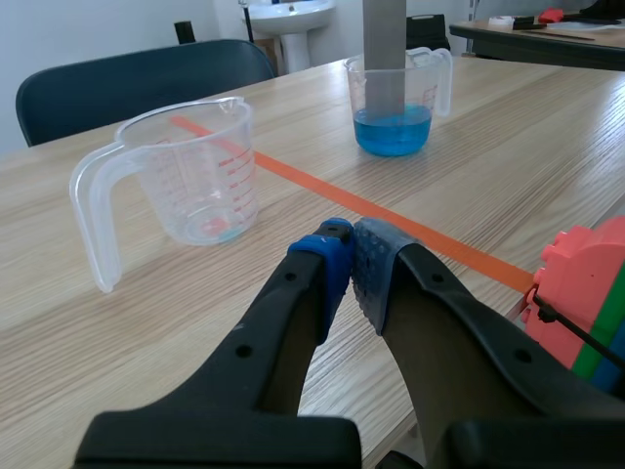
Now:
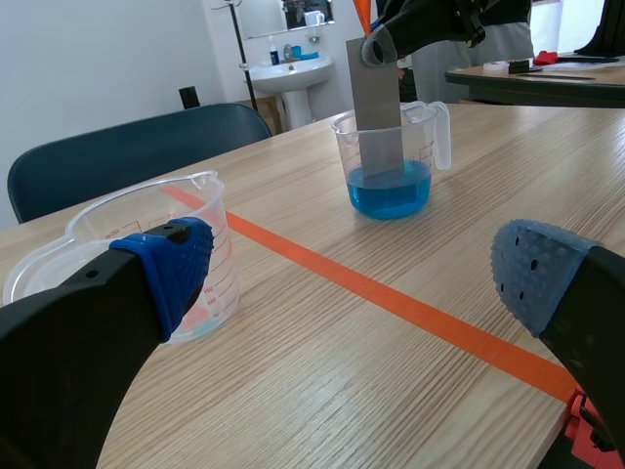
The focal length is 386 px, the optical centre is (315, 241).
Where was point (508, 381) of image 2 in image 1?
[481, 278]
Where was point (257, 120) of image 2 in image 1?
[262, 59]
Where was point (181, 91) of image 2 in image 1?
[176, 25]
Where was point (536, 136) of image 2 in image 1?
[531, 91]
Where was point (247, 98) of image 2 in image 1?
[245, 38]
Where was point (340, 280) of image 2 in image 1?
[345, 203]
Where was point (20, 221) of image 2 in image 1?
[30, 144]
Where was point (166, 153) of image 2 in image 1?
[171, 87]
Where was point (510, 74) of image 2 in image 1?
[514, 30]
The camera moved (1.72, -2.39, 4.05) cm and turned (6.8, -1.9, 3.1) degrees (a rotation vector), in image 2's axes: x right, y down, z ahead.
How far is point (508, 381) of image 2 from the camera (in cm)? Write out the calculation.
Match in image 1: (481, 278)
Lens distortion: small
With the camera's turn undone = (481, 278) rotated by (-6.8, 1.9, -3.1) degrees = (503, 316)
Parallax in y = 316 − 381 = -65 px
Pixels from centre = 316 − 241 = 75 px
Depth = (focal length × move down − pixels from centre × move ahead) / parallax = (386 × (-2.39) − 75 × 4.05) / (-65) = (-922.54 − 303.75) / (-65) = -1226.29 / (-65) = 18.9 cm
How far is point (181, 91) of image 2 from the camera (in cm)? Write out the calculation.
Match in image 1: (176, 25)
Lens distortion: small
With the camera's turn undone = (176, 25) rotated by (-6.8, 1.9, -3.1) degrees = (188, 90)
Parallax in x = 188 − 181 = 7 px, too small to triangulate
Depth ≈ 187.6 cm
